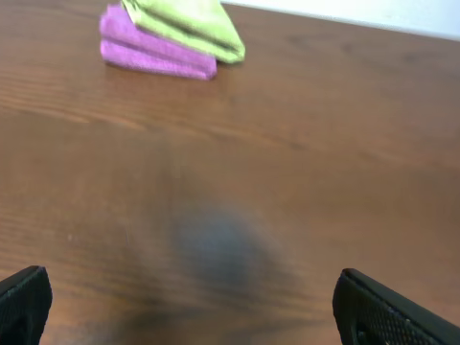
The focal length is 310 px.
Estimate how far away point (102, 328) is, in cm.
21.8
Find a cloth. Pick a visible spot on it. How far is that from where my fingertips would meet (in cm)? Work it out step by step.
Where the fingertips would meet: at (186, 283), depth ≈ 9.5 cm
Cloth: at (132, 48), depth ≈ 37.8 cm
Ahead = object depth - fingertip depth = 37.8 - 9.5 = 28.3 cm
Right of the fingertips ≈ -6.8 cm
Down from the fingertips ≈ -18.6 cm
Straight-line distance = √(ahead² + right² + down²) = √(28.3² + (-6.8)² + (-18.6)²) = 34.5 cm
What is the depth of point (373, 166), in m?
0.34
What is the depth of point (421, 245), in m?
0.29
